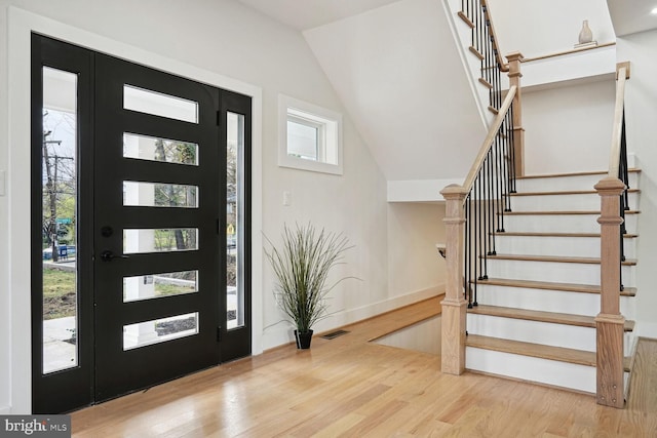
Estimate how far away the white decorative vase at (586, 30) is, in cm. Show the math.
Edge pixels: (583, 20), (586, 43)
Real size ≈ 25.8 cm
Size in pixels = sqrt((586 - 583)^2 + (43 - 20)^2) = 23 px
Focal length ≈ 460 px
Depth = focal length * real size / size in pixels = 460 * 25.8 / 23 = 516.0 cm
